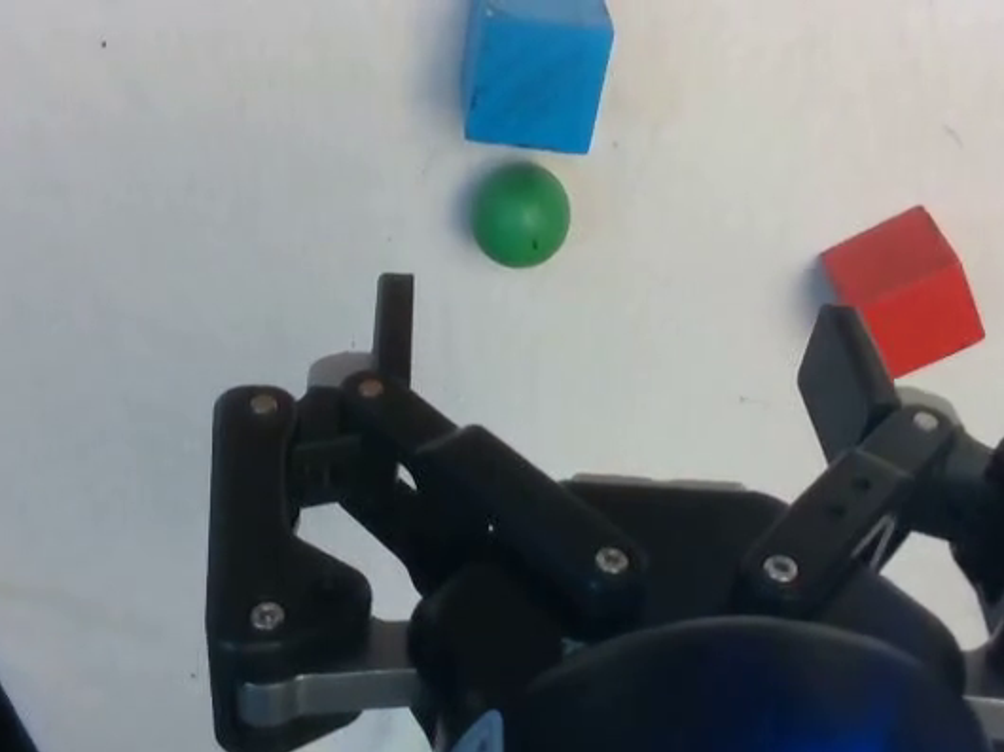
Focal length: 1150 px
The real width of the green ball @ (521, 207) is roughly 1.6 inches.
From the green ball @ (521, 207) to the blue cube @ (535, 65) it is 2.8 inches.
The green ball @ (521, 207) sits 18.9 inches from the camera.
